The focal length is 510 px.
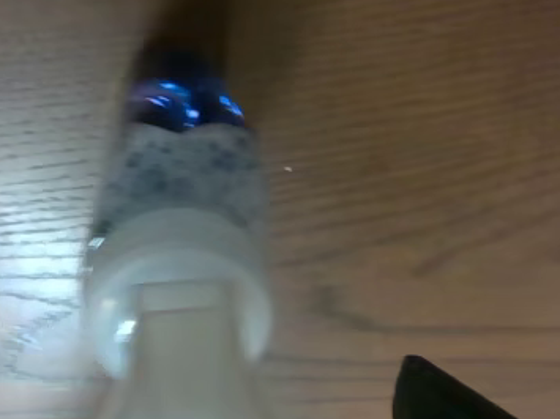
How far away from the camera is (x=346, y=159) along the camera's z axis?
24.2 centimetres

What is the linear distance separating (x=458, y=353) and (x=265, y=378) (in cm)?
11.2

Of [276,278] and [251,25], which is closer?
[251,25]

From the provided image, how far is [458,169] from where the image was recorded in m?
0.258

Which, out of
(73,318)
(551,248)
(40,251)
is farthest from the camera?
(551,248)

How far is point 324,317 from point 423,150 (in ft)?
0.326

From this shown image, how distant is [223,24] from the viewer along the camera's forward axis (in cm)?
20.2

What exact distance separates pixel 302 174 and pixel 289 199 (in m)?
0.013

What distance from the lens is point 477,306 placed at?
30.1cm

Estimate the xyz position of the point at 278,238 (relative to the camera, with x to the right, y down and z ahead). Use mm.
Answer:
(-2, 14, 252)

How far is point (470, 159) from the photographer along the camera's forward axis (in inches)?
10.15

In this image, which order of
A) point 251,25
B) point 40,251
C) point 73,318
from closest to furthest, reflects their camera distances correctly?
1. point 251,25
2. point 40,251
3. point 73,318

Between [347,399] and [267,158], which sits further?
[347,399]

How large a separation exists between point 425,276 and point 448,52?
0.375 ft

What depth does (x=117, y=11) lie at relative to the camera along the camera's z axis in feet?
0.621

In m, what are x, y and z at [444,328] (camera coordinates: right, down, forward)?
(0.089, 0.066, 0.303)

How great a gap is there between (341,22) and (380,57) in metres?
0.023

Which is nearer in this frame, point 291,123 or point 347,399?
point 291,123

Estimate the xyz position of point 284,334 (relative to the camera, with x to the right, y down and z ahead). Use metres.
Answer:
(0.002, 0.067, 0.280)

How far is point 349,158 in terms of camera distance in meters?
0.242

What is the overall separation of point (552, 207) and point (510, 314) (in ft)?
0.217

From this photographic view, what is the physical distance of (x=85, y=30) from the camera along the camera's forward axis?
0.620 ft

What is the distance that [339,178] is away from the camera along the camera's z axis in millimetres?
245
